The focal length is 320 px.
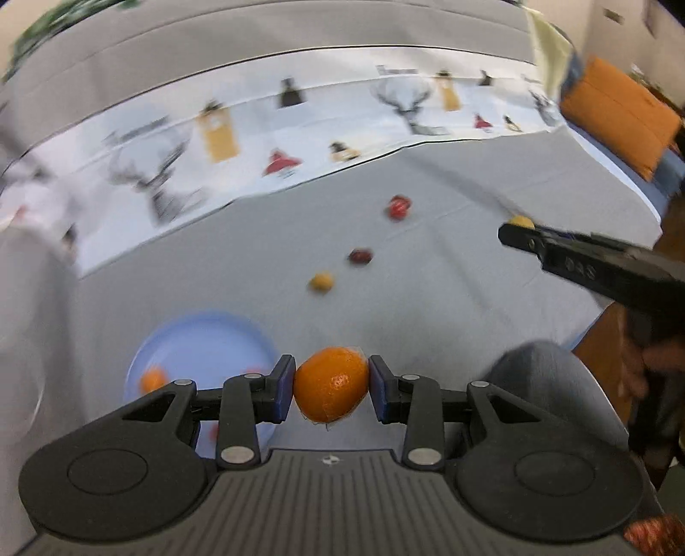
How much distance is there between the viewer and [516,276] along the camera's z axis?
445 mm

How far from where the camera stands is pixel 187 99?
50.0 cm

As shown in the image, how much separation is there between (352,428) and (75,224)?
600mm

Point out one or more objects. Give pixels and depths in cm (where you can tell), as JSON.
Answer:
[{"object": "red wrapped fruit", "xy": [398, 208], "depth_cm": 51.6}, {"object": "dark red date", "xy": [360, 255], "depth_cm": 45.6}, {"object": "light blue plate", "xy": [201, 338], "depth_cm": 36.9}, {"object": "orange cushion", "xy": [617, 116]}]

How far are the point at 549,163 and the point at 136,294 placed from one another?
39.18 inches

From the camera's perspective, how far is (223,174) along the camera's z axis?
57.7cm

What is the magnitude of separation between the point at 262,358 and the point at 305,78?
57.1cm

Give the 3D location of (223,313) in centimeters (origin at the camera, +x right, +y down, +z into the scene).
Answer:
(-13.6, 3.5, 37.5)

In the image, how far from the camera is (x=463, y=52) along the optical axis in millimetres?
674

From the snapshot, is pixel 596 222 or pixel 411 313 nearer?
pixel 411 313

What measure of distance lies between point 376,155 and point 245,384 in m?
0.642

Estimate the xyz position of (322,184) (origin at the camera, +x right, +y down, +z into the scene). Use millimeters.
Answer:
(-22, -189, 582)

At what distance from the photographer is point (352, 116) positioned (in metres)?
0.662

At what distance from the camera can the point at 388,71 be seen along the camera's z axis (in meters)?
0.640

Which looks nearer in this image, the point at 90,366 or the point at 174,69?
the point at 90,366

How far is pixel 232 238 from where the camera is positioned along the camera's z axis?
0.493 metres

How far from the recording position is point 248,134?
58.7 centimetres

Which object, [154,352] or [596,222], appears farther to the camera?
[596,222]
